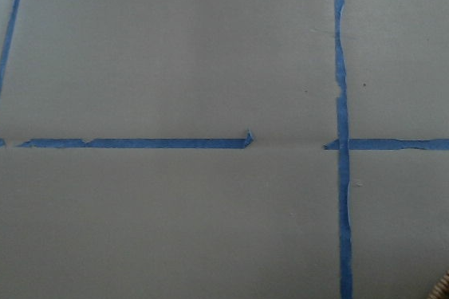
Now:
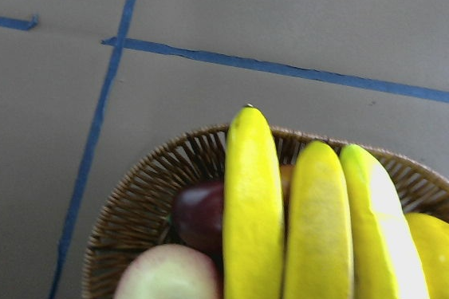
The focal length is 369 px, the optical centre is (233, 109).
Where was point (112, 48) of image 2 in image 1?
[337, 152]
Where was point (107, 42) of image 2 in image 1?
[330, 147]
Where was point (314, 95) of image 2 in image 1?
out of view
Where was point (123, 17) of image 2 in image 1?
[339, 117]
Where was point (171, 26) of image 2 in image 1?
[394, 118]
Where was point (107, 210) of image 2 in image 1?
out of view
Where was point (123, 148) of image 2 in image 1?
[382, 259]
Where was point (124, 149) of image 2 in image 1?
[384, 260]
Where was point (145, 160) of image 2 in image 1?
[448, 280]
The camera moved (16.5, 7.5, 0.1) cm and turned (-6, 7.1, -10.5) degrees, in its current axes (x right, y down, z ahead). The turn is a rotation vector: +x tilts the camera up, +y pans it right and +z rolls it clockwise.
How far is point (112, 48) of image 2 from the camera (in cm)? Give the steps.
Same point in image 1: (337, 152)
Lens distortion: small
Without the rotation = (337, 152) rotated by (6, -7.1, 10.5) degrees = (283, 126)
Disparity in x = 283 − 112 = 171 px
Pixels from centre = 283 − 233 = 50 px
Depth = (focal length × move right − pixels from centre × move ahead) ÷ disparity = (369 × 16.5 − 50 × 0.1) ÷ 171 = (6088.5 − 5) ÷ 171 = 6083.5 ÷ 171 = 35.6 cm
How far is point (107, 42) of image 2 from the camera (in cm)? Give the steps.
Same point in image 1: (330, 147)
Lens distortion: small
Without the rotation = (330, 147) rotated by (6, -7.1, 10.5) degrees = (277, 120)
Disparity in x = 277 − 107 = 170 px
Pixels from centre = 277 − 233 = 44 px
Depth = (focal length × move right − pixels from centre × move ahead) ÷ disparity = (369 × 16.5 − 44 × 0.1) ÷ 170 = (6088.5 − 4.4) ÷ 170 = 6084.1 ÷ 170 = 35.8 cm
